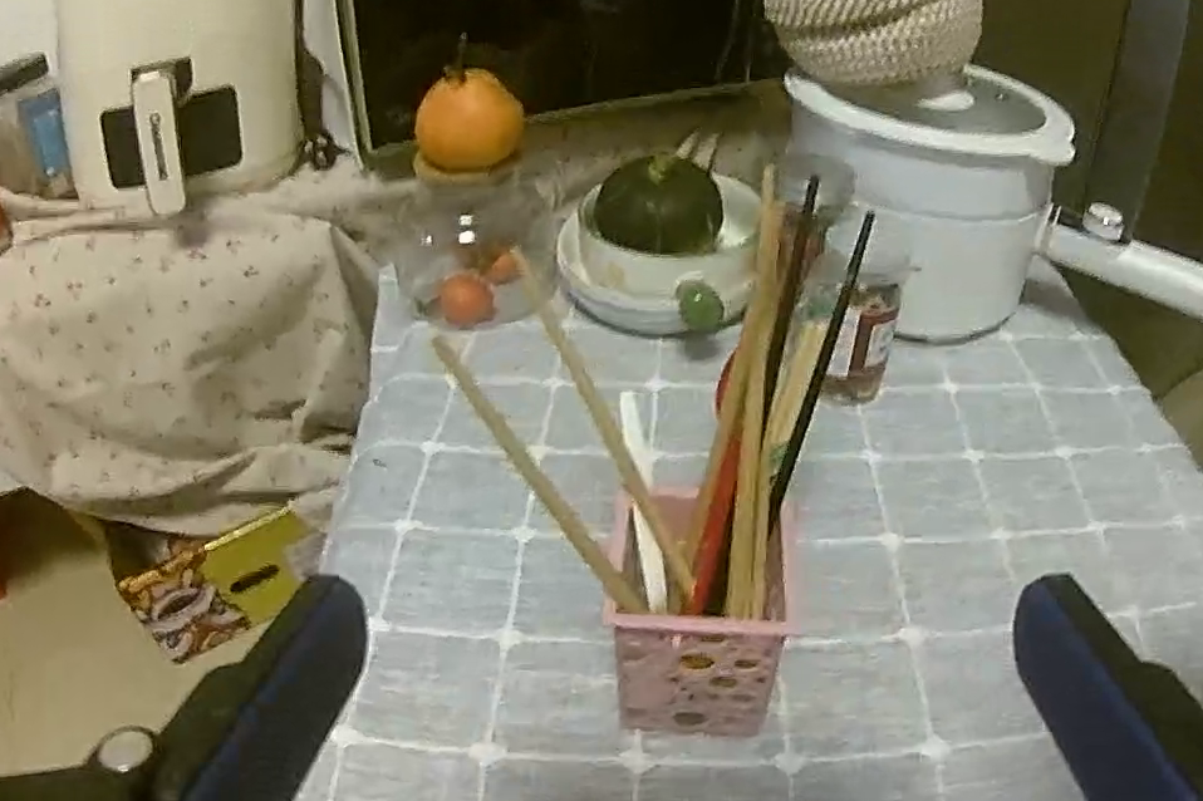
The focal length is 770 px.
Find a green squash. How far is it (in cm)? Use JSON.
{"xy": [661, 202], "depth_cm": 57.4}
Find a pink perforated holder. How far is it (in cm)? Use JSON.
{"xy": [690, 673], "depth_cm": 30.5}
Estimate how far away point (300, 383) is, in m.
0.658
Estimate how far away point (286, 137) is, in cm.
62.0
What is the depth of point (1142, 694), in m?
0.074
